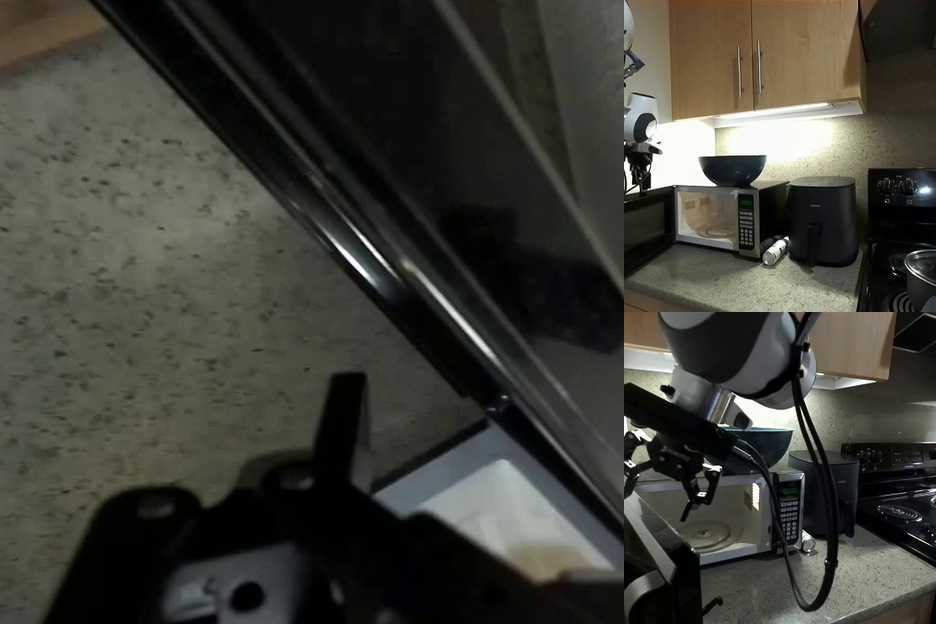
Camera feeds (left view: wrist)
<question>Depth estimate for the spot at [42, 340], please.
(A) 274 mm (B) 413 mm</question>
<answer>(B)</answer>
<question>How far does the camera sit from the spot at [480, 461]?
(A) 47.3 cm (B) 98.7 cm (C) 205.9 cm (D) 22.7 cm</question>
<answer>(A)</answer>
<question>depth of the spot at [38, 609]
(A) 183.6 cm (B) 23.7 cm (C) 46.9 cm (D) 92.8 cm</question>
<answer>(C)</answer>
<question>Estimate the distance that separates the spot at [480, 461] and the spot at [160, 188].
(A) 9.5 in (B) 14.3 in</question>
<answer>(A)</answer>
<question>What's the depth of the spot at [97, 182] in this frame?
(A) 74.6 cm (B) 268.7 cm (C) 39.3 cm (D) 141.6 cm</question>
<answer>(C)</answer>
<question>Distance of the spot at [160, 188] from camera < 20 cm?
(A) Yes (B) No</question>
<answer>(B)</answer>
